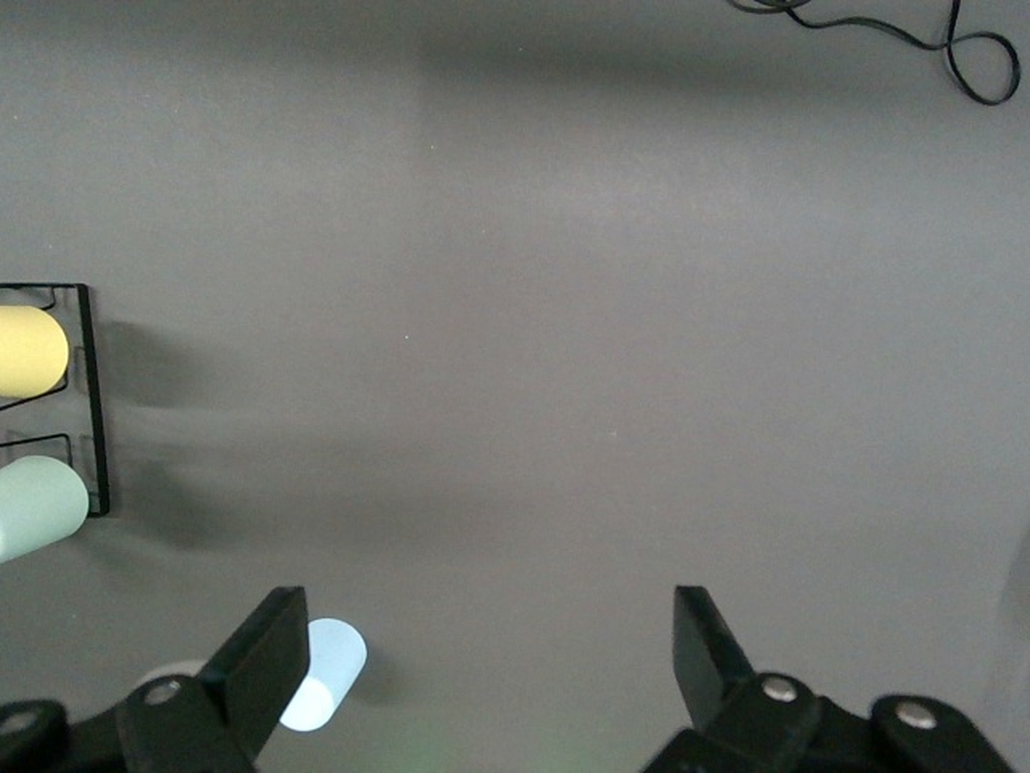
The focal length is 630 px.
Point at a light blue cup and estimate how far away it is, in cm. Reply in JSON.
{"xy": [322, 672], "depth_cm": 56.7}
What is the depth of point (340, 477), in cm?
60.6
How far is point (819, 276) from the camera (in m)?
0.57
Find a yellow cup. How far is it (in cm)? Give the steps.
Pixel: (29, 351)
Edge pixels: (35, 306), (35, 396)
Apparent size = 396 - 306 = 90 px
Actual size ~ 7.3 cm
Distance = focal length * actual size / apparent size = 630 * 7.3 / 90 = 51.1 cm
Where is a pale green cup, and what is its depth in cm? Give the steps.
Pixel: (39, 506)
Edge pixels: (45, 456), (45, 546)
Apparent size = 546 - 456 = 90 px
Actual size ~ 7.6 cm
Distance = focal length * actual size / apparent size = 630 * 7.6 / 90 = 53.2 cm
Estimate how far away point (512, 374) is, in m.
0.59
